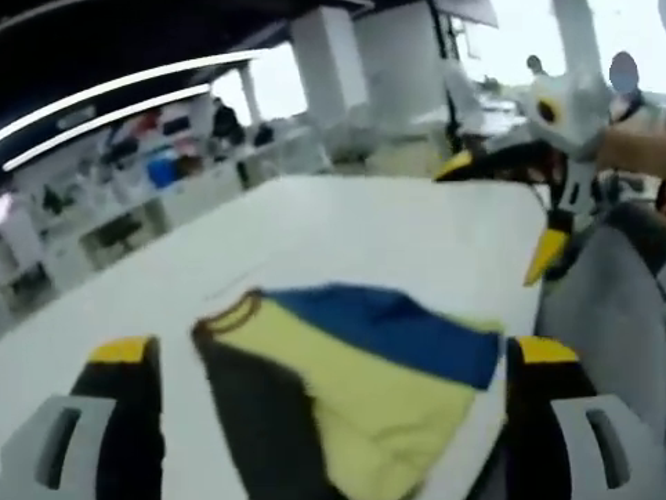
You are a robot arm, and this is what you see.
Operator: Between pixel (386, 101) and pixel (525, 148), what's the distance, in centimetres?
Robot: 549.5cm
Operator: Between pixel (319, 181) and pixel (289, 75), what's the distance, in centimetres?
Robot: 534.8cm
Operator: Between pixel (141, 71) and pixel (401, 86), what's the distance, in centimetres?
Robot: 479.1cm
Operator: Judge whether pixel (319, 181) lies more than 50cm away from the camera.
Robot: yes
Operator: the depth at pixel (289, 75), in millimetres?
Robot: 5273mm
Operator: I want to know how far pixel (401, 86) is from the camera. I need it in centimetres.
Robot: 462.6cm
